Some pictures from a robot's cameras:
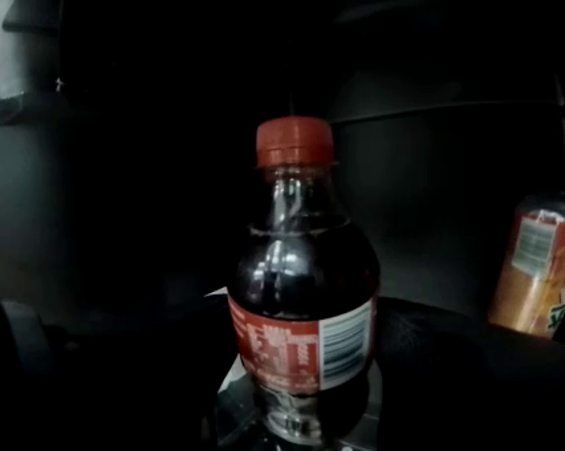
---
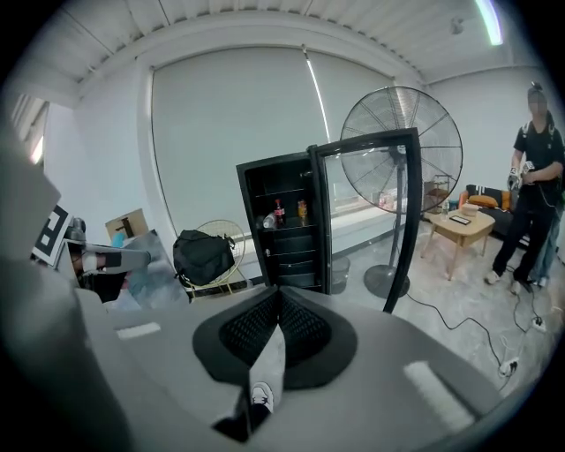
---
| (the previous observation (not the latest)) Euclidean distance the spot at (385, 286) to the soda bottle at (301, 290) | 180 millimetres. |
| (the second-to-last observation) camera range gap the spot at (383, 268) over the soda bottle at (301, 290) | 135 millimetres. |
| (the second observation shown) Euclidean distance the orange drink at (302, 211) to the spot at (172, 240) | 1262 millimetres. |
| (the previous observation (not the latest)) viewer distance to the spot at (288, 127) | 62 millimetres. |
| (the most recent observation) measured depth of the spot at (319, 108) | 1036 millimetres. |
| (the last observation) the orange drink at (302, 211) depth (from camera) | 874 millimetres. |
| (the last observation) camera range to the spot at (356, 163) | 441 millimetres. |
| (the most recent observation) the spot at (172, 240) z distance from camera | 1095 millimetres. |
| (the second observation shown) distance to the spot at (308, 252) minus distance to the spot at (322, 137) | -169 millimetres. |
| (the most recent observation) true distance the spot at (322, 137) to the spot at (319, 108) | 315 millimetres. |
